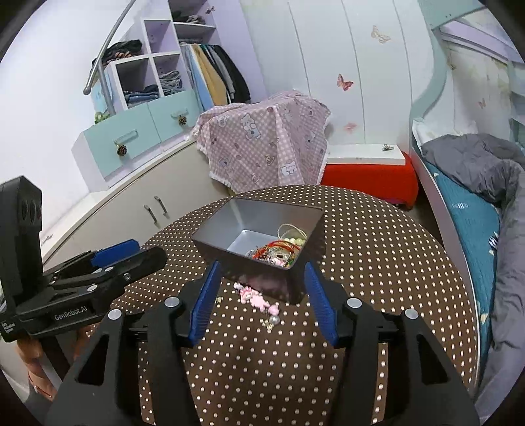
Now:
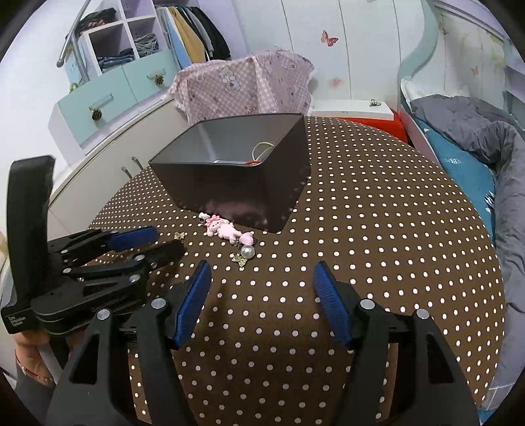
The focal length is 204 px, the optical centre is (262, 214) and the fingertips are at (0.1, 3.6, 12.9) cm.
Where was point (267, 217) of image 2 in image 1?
[289, 293]
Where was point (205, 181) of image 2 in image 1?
[240, 262]
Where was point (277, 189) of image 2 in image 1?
[299, 275]
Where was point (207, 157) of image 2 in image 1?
[237, 226]
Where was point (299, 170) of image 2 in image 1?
[316, 251]
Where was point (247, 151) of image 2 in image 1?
[273, 228]
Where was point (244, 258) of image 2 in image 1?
[271, 324]
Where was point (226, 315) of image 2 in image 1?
[257, 364]
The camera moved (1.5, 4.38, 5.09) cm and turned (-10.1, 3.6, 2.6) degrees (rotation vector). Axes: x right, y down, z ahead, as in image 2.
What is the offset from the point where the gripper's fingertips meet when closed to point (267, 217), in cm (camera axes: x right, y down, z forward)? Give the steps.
In image 1: (289, 293)
Lens distortion: too large to triangulate
Estimated depth ≈ 15.7 cm
Right of the camera = (x - centre x) · depth / focal length = (267 - 262) · 15.7 / 204 = 0.4 cm
Down from the camera = (y - centre y) · depth / focal length = (217 - 214) · 15.7 / 204 = 0.2 cm
From the fingertips = (right, down, depth) - fingertips = (0.4, 0.2, 15.7) - (0.1, 3.6, 12.9) = (0.3, -3.4, 2.8) cm
If I closed now, would that point be between the fingertips? no
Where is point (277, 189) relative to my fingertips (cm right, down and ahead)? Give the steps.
In image 1: (299, 275)
Lens distortion: too large to triangulate
Estimated depth ≈ 14.8 cm
Right of the camera = (x - centre x) · depth / focal length = (277 - 262) · 14.8 / 204 = 1.1 cm
Down from the camera = (y - centre y) · depth / focal length = (189 - 214) · 14.8 / 204 = -1.8 cm
From the fingertips = (right, down, depth) - fingertips = (1.1, -1.8, 14.8) - (0.1, 3.6, 12.9) = (1.0, -5.4, 1.9) cm
If I closed now, would that point be between the fingertips? no
